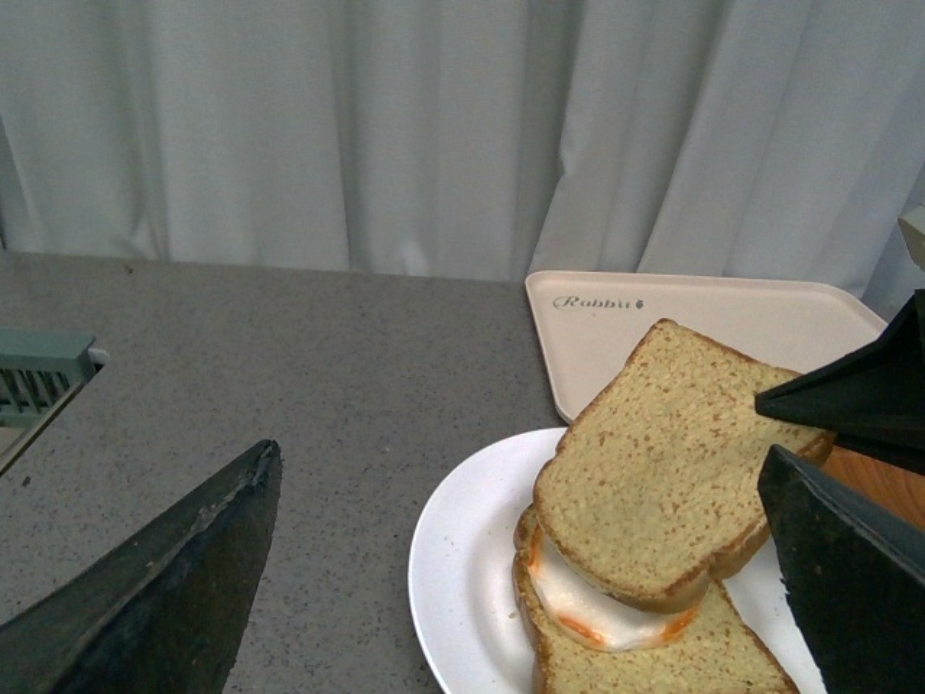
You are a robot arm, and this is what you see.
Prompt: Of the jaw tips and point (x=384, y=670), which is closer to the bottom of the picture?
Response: point (x=384, y=670)

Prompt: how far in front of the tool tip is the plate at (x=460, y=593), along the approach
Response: 122 mm

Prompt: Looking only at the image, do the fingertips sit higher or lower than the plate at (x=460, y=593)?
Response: higher

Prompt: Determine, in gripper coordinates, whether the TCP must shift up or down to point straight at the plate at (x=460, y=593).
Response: down

